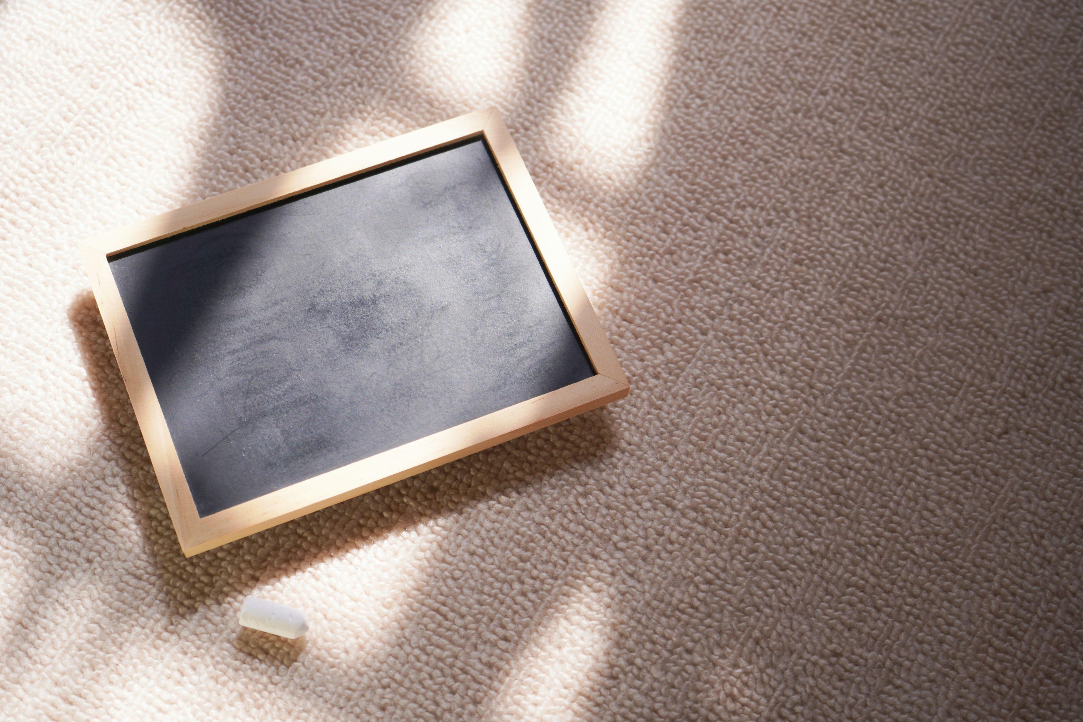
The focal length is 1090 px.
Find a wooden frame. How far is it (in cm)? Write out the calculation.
Pixel: (391, 459)
Opposite edges: (131, 403), (573, 273)
Span in pixels = sqrt((573 - 131)^2 + (403 - 273)^2) = 461 px
True span: about 23.0 cm
Distance = focal length * true span / span in pixels = 1090 * 23.0 / 461 = 54.4 cm
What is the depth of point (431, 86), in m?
0.641
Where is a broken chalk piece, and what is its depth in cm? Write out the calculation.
Pixel: (273, 618)
Opposite edges: (240, 608), (308, 628)
Span in pixels = sqrt((308 - 240)^2 + (628 - 608)^2) = 71 px
True span: about 3.4 cm
Distance = focal length * true span / span in pixels = 1090 * 3.4 / 71 = 52.2 cm
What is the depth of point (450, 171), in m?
0.582
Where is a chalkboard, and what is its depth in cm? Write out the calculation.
Pixel: (347, 327)
Opposite edges: (130, 392), (568, 266)
Span in pixels = sqrt((568 - 130)^2 + (392 - 266)^2) = 456 px
True span: about 23.1 cm
Distance = focal length * true span / span in pixels = 1090 * 23.1 / 456 = 55.2 cm
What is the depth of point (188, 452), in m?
0.530
